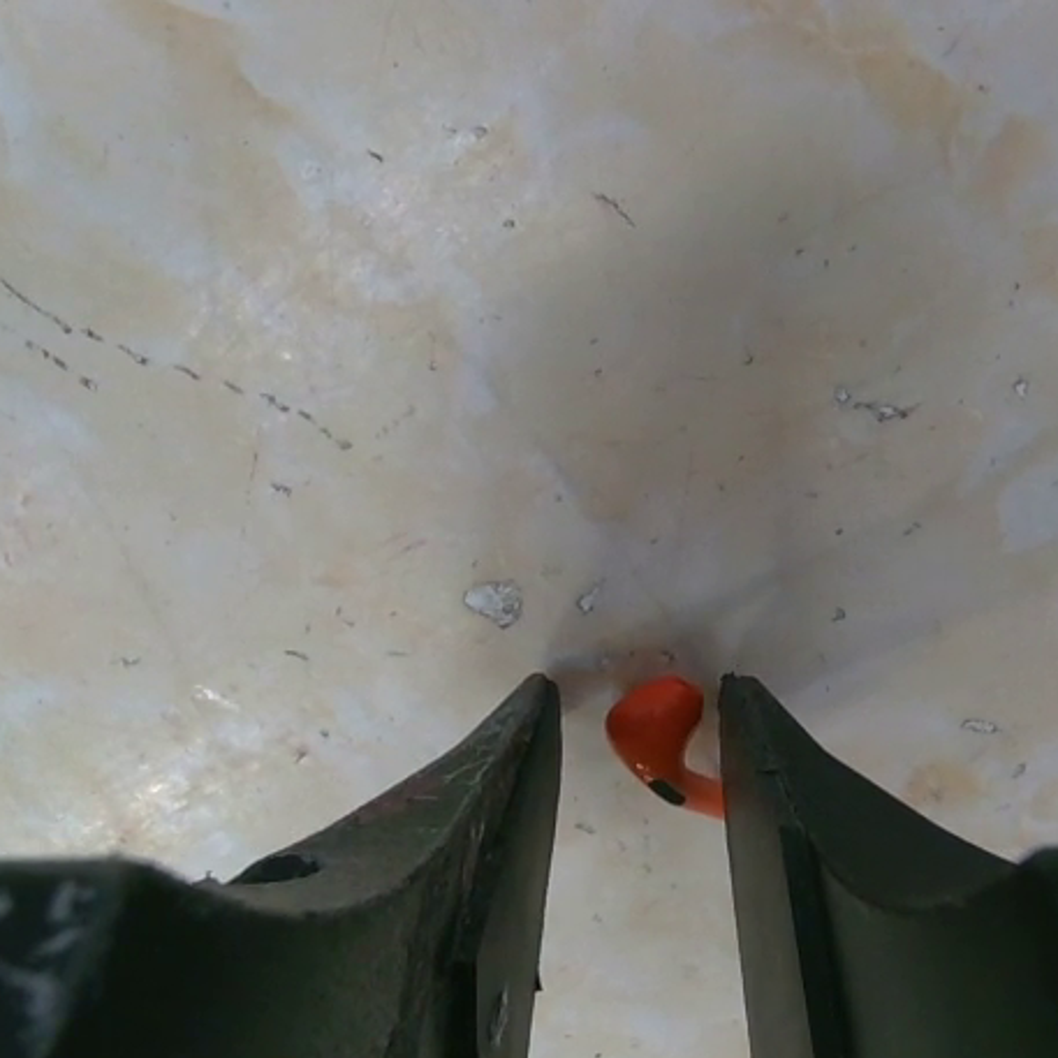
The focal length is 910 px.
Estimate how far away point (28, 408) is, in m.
0.127
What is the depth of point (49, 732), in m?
0.151
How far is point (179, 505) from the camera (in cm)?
13.4
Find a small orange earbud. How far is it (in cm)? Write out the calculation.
Location: (654, 718)
Opposite edges: (648, 682), (673, 804)
Apparent size = √((673 - 648)² + (804 - 682)²) = 125 px
Actual size ≈ 2.2 cm
Depth = focal length · actual size / apparent size = 910 · 2.2 / 125 = 16.0 cm
